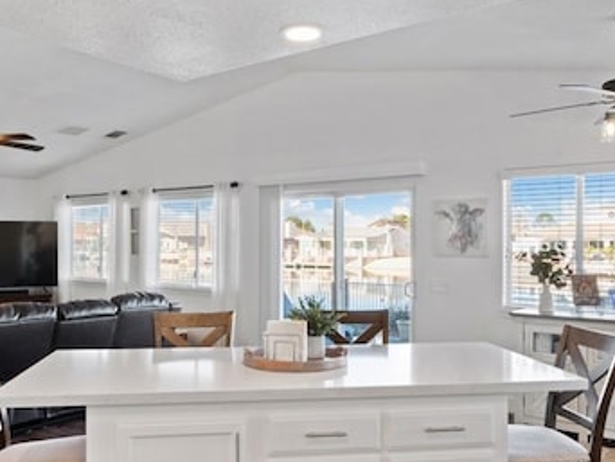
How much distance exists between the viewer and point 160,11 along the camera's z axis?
2470 millimetres

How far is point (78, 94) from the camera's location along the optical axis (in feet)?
20.2

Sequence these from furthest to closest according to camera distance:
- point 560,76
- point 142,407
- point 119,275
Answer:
point 119,275, point 560,76, point 142,407

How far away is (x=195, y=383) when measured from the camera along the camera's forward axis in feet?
7.32

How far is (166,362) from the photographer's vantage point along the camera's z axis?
2606mm

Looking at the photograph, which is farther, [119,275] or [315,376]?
[119,275]

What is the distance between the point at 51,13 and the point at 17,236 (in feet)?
22.4

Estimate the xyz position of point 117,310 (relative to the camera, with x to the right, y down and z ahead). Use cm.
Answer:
(-154, 64, 503)

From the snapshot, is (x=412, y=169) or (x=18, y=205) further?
(x=18, y=205)

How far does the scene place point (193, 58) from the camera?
3099mm

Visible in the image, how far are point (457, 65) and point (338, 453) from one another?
3.89m

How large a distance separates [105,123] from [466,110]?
13.4 feet

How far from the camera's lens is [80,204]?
8647 millimetres

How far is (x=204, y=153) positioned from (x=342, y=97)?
1956mm

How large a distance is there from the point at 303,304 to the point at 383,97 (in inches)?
138

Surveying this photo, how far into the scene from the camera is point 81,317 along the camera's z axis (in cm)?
472

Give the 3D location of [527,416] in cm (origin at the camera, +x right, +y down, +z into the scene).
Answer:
(168, 141, 477)

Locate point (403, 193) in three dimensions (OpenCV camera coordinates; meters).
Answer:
(0.91, -0.36, 5.89)

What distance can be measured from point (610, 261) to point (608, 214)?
370 millimetres

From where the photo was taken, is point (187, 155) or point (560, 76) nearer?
point (560, 76)

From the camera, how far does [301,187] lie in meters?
6.57

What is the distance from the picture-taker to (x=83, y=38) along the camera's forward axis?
2769 mm

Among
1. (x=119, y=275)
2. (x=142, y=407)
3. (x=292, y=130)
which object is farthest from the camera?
(x=119, y=275)
